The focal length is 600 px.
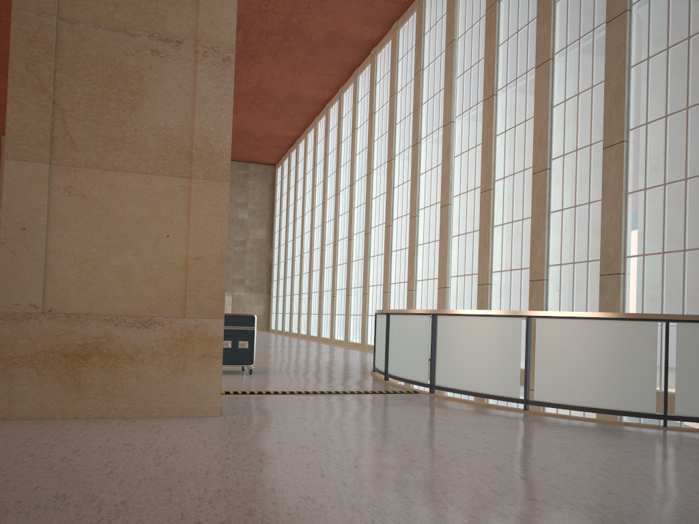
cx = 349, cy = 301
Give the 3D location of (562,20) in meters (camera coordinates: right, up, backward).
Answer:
(6.64, 8.79, -18.86)

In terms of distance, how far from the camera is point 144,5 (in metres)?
8.79

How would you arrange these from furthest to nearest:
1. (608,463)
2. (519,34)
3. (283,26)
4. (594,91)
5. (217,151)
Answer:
1. (283,26)
2. (519,34)
3. (594,91)
4. (217,151)
5. (608,463)

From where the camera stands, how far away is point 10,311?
818 centimetres

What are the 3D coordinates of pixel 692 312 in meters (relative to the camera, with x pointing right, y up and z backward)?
(7.86, -0.26, -13.84)

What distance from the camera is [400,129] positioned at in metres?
31.2

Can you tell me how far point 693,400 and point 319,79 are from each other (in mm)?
35839

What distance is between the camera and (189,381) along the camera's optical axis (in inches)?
350

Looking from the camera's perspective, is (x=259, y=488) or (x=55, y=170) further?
(x=55, y=170)

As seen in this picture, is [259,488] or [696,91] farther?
[696,91]

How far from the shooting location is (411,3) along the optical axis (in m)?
30.2

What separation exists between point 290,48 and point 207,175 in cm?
2986

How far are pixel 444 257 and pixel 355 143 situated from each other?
15337 millimetres

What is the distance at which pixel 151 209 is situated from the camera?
8785 mm

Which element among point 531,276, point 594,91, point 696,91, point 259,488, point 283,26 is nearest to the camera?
point 259,488

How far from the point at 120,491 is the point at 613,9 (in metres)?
17.5

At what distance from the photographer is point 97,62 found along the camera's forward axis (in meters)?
8.59

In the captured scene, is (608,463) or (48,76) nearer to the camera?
(608,463)

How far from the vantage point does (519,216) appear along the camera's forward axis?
67.7 ft

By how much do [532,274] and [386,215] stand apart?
1391 cm

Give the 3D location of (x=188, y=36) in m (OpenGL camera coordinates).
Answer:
(-2.40, 3.94, -8.98)

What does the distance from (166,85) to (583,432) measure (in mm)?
7919

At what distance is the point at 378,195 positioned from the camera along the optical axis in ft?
111
